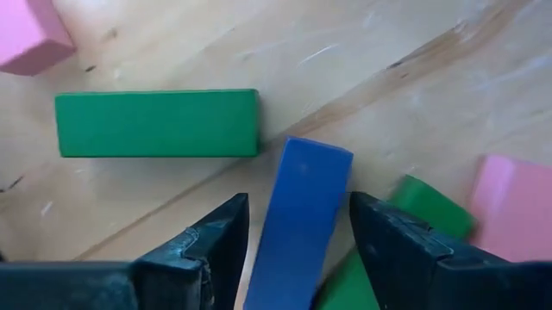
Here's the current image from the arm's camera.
1. Euclidean distance, fingertips → the blue block at (297, 214)? Answer in a sentence.
The straight-line distance between the gripper tips and the blue block at (297, 214) is 0.6 inches.
2. How much space is there between your fingertips and the green block at (428, 207)? Answer in a sentence.
Measured at the fingertips, my distance to the green block at (428, 207) is 1.7 inches.
